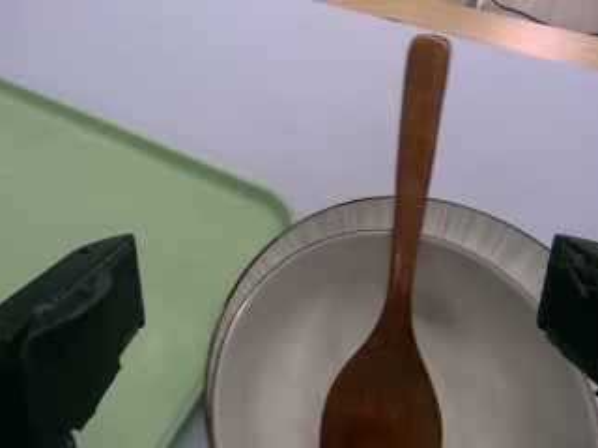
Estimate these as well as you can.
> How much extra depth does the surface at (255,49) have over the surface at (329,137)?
6.5 cm.
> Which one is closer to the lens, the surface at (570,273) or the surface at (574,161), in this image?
The surface at (570,273).
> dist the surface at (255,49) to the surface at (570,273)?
33.6 cm.
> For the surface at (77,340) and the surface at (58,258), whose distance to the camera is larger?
The surface at (58,258).
